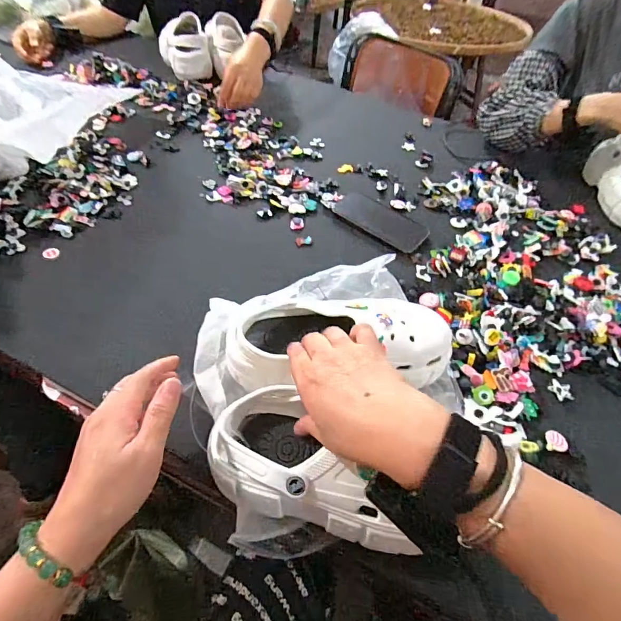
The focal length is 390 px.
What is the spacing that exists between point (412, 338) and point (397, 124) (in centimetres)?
71.8

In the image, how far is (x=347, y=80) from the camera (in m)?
1.446

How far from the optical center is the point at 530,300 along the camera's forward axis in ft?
1.829

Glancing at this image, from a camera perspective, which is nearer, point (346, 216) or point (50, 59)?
point (346, 216)

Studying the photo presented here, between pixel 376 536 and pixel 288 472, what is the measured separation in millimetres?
90

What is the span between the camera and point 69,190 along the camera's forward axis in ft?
2.059

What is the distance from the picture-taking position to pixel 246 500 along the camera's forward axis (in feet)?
1.094

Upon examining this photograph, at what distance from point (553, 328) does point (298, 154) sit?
0.560 metres

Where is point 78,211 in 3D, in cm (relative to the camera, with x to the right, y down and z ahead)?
(-36.8, -15.7, 60.6)

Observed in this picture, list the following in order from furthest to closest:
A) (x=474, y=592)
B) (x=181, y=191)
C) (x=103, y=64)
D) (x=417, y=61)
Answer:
(x=417, y=61) → (x=103, y=64) → (x=181, y=191) → (x=474, y=592)

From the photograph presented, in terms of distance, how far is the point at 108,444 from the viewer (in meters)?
0.269

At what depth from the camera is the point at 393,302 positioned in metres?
0.453

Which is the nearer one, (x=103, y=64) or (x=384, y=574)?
(x=384, y=574)

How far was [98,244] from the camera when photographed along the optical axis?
583mm

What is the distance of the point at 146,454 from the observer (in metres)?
0.278

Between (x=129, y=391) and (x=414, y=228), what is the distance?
51.8 cm

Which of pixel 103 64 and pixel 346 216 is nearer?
pixel 346 216

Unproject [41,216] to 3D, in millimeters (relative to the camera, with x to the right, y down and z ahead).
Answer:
(-417, -146, 592)

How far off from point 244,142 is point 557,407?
704mm

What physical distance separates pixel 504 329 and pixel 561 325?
90mm

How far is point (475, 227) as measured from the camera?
0.685 m

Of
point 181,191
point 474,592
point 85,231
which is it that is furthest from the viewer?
point 181,191

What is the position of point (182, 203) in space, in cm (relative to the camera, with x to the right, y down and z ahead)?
(-22.1, -18.4, 65.9)
